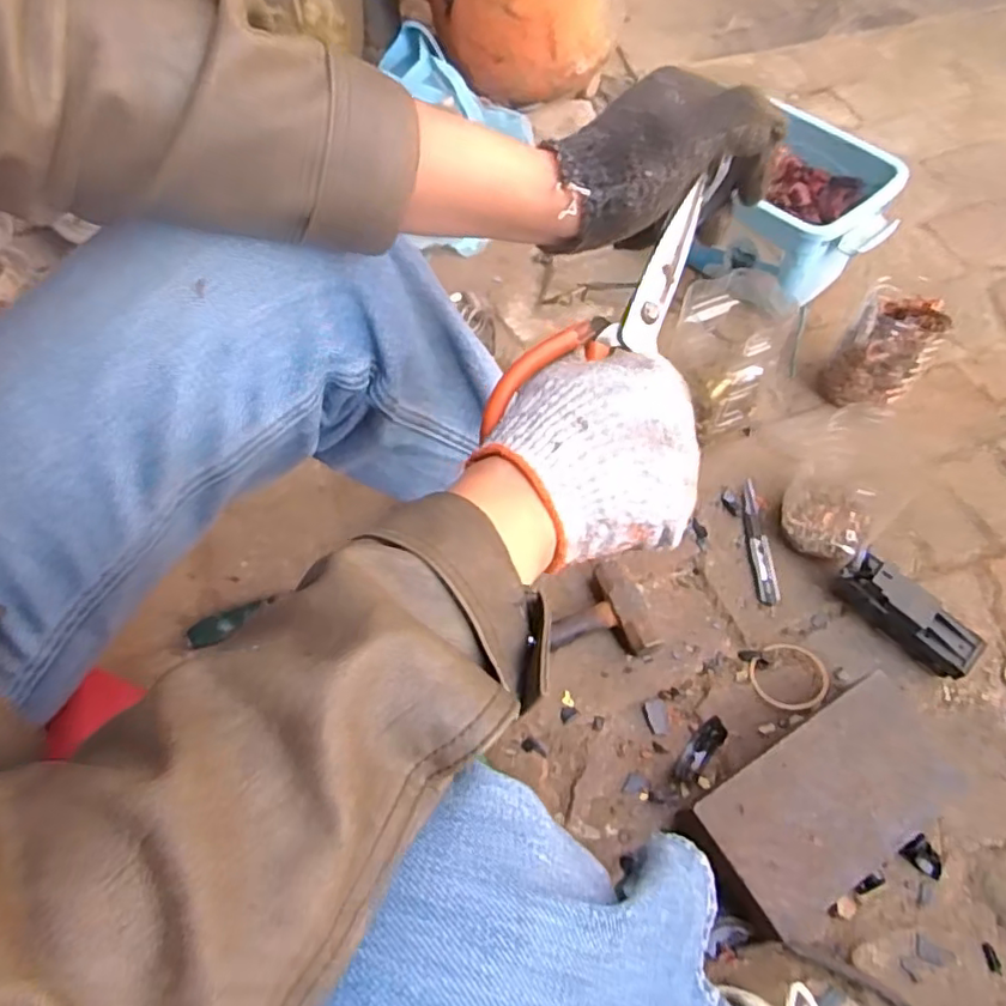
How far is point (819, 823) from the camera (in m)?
0.574
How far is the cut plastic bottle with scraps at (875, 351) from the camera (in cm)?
81.8
